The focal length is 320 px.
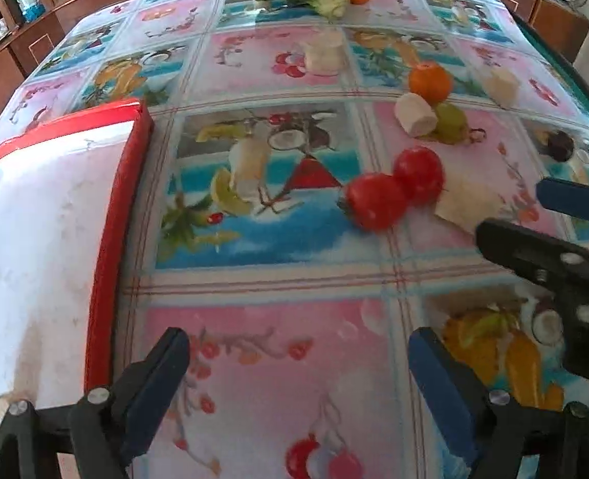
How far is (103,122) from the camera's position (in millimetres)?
200

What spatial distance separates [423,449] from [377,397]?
0.121 feet

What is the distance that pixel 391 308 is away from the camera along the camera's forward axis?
0.149 m

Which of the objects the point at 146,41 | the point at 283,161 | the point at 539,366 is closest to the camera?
the point at 539,366

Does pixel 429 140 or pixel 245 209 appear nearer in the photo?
pixel 245 209

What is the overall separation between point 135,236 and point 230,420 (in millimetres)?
117

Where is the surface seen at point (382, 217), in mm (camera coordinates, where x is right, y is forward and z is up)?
(44, 154, 11)

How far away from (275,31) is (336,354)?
0.313m

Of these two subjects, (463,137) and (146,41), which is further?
(146,41)

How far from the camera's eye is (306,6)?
317 millimetres

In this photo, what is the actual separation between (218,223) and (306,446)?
4.95 inches

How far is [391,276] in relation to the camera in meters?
0.156

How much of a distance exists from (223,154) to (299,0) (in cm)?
25.4

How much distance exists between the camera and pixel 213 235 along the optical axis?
6.73 inches

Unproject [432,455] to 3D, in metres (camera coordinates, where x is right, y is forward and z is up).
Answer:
(0.065, 0.112, -0.102)

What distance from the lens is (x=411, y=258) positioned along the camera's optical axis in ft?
0.527

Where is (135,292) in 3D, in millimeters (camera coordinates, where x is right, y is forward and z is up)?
(-88, 156, -29)

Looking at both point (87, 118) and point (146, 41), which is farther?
point (146, 41)

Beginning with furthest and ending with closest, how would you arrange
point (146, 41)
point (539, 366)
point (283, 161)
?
point (146, 41) > point (283, 161) > point (539, 366)

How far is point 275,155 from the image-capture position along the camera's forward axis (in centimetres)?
19.6

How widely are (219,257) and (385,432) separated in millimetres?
121

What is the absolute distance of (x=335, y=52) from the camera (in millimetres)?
217

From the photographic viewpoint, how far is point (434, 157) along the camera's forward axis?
0.518ft
